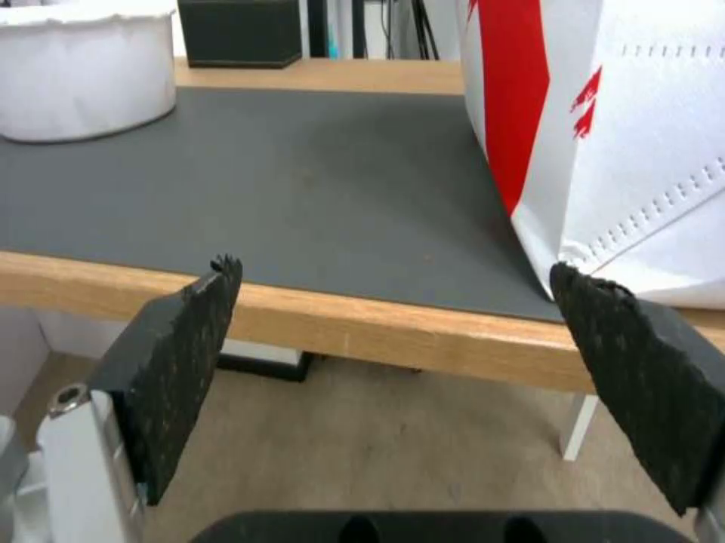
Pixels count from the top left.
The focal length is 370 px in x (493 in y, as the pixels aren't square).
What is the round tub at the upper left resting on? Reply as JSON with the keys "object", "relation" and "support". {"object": "round tub", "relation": "on", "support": "table"}
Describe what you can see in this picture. Your two dark gripper fingers point towards a grey-topped table with a wooden edge, which holds a white round container, a dark box and a white bag with red markings.
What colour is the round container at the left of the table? White
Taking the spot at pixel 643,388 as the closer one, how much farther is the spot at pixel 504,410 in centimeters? around 106 cm
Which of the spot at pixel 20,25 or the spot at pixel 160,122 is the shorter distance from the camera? the spot at pixel 20,25
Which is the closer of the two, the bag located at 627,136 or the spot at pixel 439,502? the bag located at 627,136
